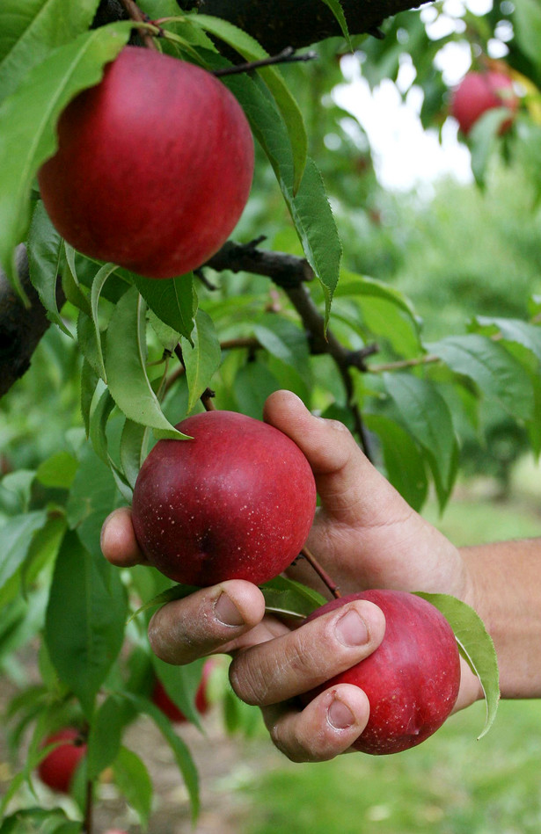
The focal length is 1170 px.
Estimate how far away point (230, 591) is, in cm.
45.7
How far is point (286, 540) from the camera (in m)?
0.46
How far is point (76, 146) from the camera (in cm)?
36.8
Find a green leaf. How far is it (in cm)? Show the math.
Position in the image: (309, 192)
Opposite edges: (247, 79), (328, 313)
Size in the image = √((328 - 247)² + (313 - 79)²) = 248 px
True size ≈ 8.8 cm
Distance from the camera = focal length · true size / size in the image = 1170 · 8.8 / 248 = 41.5 cm
